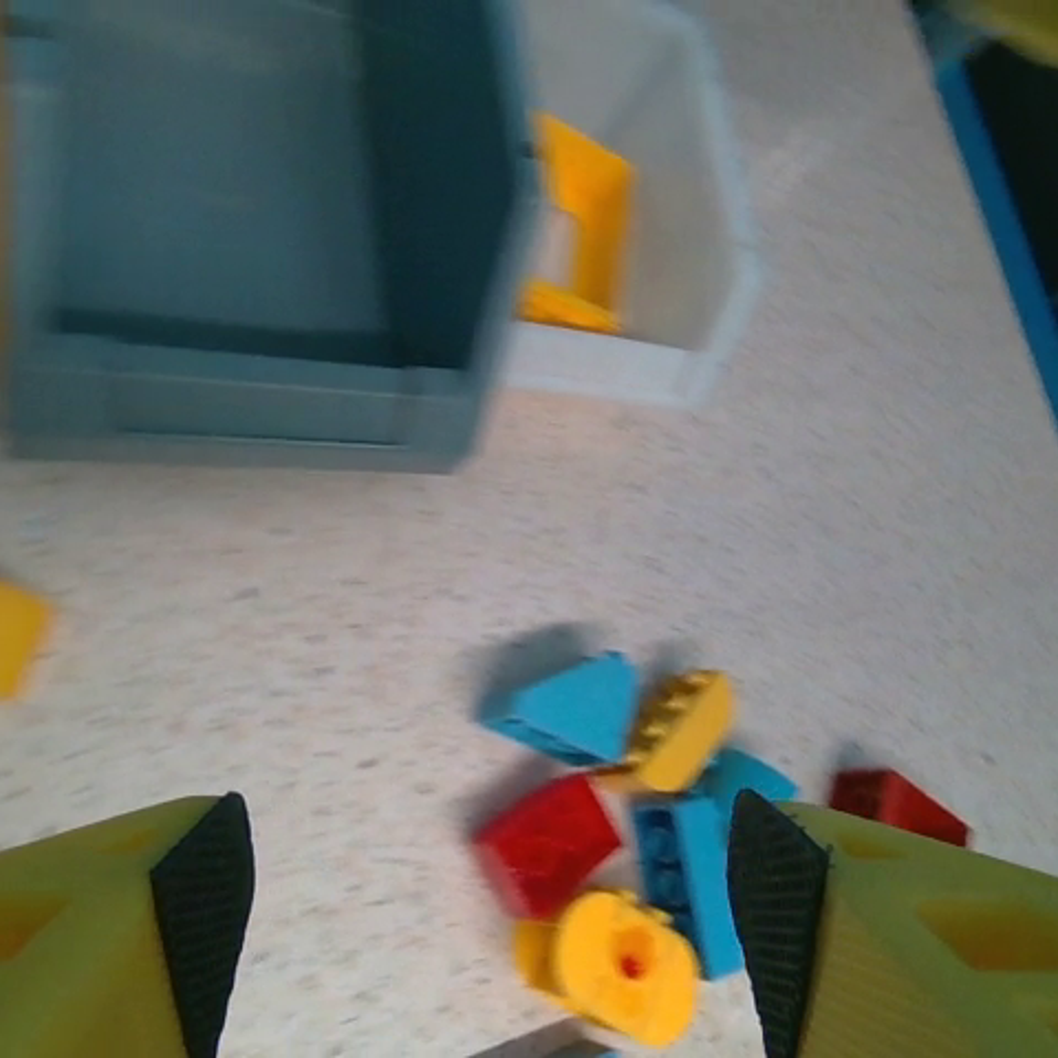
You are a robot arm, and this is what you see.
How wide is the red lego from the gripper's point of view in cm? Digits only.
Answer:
5.0
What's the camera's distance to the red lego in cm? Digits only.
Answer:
30.7
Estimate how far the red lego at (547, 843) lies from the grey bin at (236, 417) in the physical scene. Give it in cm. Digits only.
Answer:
18.3
